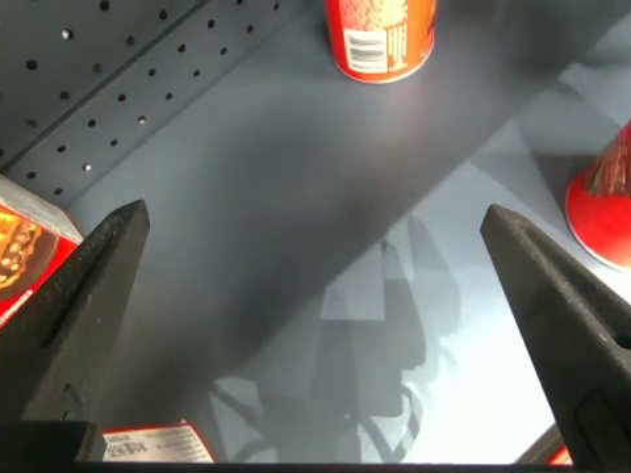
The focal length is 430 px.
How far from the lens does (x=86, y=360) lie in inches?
3.25

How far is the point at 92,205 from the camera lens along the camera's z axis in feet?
0.929

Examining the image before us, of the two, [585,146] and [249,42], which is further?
[249,42]

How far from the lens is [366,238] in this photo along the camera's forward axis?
0.814ft

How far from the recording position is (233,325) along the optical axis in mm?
240

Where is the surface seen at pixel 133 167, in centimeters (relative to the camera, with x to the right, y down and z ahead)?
(-12.7, -4.8, 28.8)

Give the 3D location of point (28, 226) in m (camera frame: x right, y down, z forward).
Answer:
(-0.154, -0.005, 0.216)

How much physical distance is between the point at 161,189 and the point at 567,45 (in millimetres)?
270

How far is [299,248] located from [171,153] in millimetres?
116

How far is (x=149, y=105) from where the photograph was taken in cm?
27.8

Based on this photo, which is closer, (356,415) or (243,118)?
(356,415)

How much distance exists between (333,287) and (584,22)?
22.7 cm

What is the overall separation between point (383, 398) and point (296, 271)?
0.082 m

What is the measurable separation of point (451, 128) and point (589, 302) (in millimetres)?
193

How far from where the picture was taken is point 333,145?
27.2 cm

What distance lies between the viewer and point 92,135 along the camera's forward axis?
26.3cm

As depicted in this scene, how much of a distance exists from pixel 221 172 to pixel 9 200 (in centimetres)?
12.0

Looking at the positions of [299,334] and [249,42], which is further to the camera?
[249,42]

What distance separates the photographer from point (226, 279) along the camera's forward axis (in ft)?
0.819

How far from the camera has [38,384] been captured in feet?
0.217

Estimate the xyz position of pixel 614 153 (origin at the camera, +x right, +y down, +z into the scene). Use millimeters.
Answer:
(131, -37, 200)
